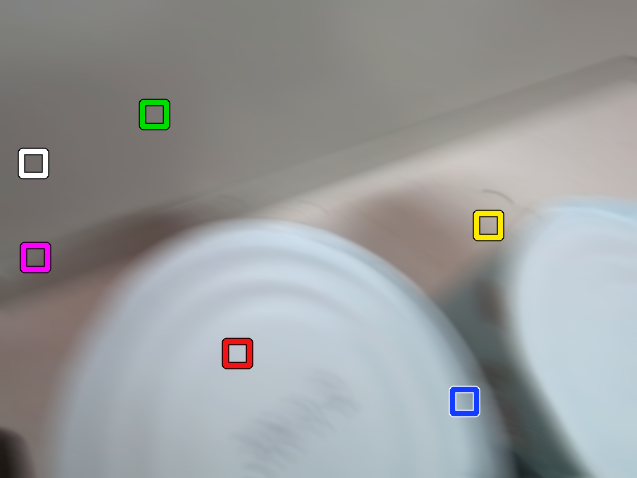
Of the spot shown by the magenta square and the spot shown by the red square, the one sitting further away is the spot shown by the magenta square.
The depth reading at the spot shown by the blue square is 3.6 inches.
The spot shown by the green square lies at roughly 3.7 inches from the camera.
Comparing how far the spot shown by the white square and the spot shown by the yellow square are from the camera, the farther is the spot shown by the yellow square.
